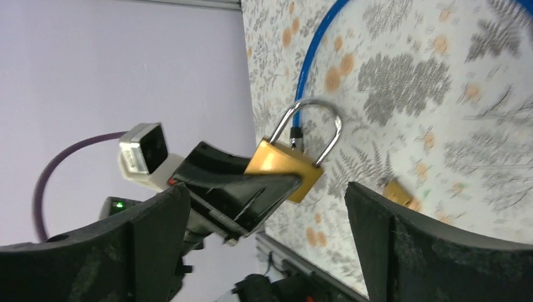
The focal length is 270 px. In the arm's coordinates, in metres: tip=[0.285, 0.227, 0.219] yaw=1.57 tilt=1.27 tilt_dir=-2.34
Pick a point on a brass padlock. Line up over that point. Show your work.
Brass padlock: at (276, 160)
Going straight down, the gripper lands at: (496, 159)
Gap right in the picture ≈ -0.093 m
Gap up in the picture ≈ -0.003 m
Picture right, in the arm's axes = (cos(yaw), sin(yaw)) = (cos(1.57), sin(1.57)) = (0.001, 1.000)
Picture up, in the arm's axes = (-sin(yaw), cos(yaw)) = (-1.000, 0.001)
Move = gap right × picture right + gap up × picture up = -0.093 × (0.001, 1.000) + (-0.003) × (-1.000, 0.001) = (0.003, -0.093) m
Goal = tip + move = (0.285, 0.227) + (0.003, -0.093) = (0.288, 0.134) m
Distance to move = √(0.003² + (-0.093)²) = 0.093 m
Already lined up (within 0.02 m)? 0.093 ≥ 0.02, so no
